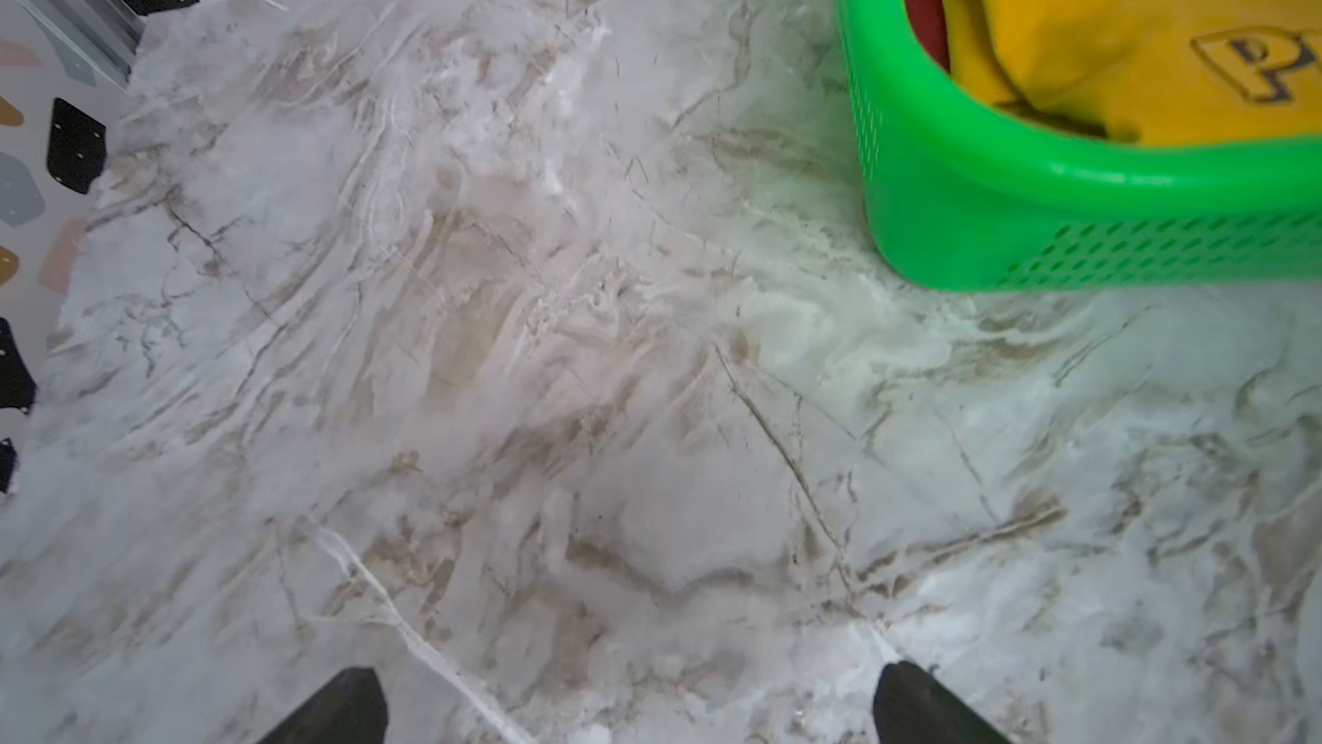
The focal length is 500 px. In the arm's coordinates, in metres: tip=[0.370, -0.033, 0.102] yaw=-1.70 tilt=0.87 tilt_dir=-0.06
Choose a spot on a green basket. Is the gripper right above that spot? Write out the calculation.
Green basket: pixel (1051, 230)
Where the gripper would land: (655, 660)
Error right in the image ~ 0.126 m
Error up in the image ~ 0.113 m
Image right, in the arm's axes = (cos(yaw), sin(yaw)) = (cos(-1.70), sin(-1.70)) = (-0.129, -0.992)
Image up, in the arm's axes = (-sin(yaw), cos(yaw)) = (0.992, -0.129)
Move = error right * image right + error up * image up = 0.126 * (-0.129, -0.992) + 0.113 * (0.992, -0.129) = (0.096, -0.140) m
Target = tip + move = (0.370, -0.033) + (0.096, -0.140) = (0.466, -0.173) m
Length of the move = sqrt(0.096**2 + (-0.140)**2) = 0.170 m
Lined up (within 0.02 m)? 0.170 >= 0.02, so no
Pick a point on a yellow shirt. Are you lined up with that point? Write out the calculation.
Yellow shirt: pixel (1170, 44)
Where the gripper would land: (655, 660)
Error right in the image ~ 0.168 m
Error up in the image ~ 0.166 m
Image right, in the arm's axes = (cos(yaw), sin(yaw)) = (cos(-1.70), sin(-1.70)) = (-0.129, -0.992)
Image up, in the arm's axes = (-sin(yaw), cos(yaw)) = (0.992, -0.129)
Move = error right * image right + error up * image up = 0.168 * (-0.129, -0.992) + 0.166 * (0.992, -0.129) = (0.143, -0.188) m
Target = tip + move = (0.370, -0.033) + (0.143, -0.188) = (0.513, -0.221) m
Length of the move = sqrt(0.143**2 + (-0.188)**2) = 0.236 m
Lined up (within 0.02 m)? 0.236 >= 0.02, so no
